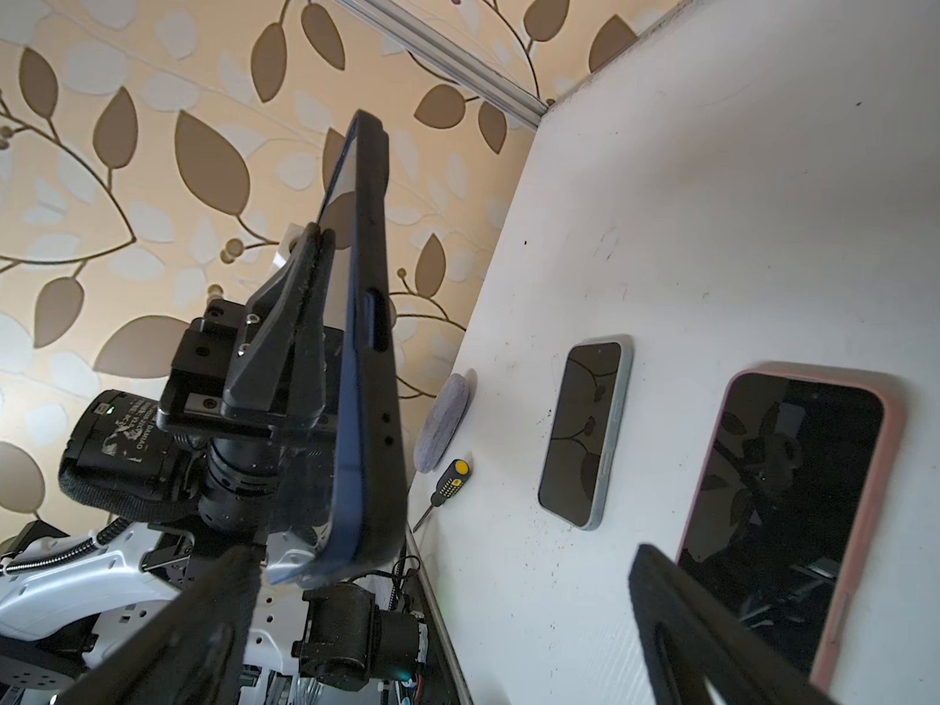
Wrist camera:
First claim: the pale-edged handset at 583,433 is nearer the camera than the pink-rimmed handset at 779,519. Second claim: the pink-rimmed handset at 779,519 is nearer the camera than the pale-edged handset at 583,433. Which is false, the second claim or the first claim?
the first claim

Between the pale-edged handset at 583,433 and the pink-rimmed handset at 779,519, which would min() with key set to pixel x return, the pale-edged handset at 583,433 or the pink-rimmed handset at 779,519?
the pale-edged handset

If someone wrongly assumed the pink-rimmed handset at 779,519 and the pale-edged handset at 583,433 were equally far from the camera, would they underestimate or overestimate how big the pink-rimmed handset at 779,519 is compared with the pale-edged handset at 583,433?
overestimate

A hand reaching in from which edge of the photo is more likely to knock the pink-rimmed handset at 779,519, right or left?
right

